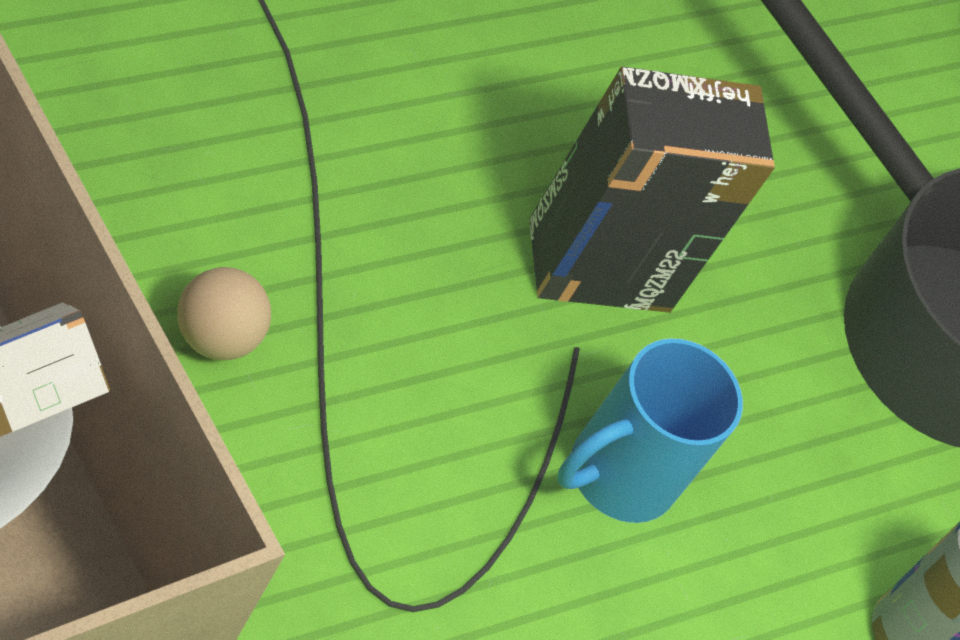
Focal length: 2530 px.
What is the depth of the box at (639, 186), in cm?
161.0
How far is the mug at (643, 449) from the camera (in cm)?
162.5
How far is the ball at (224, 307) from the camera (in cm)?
151.2
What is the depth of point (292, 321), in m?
1.584
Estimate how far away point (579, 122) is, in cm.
174.6
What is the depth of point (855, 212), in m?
1.784
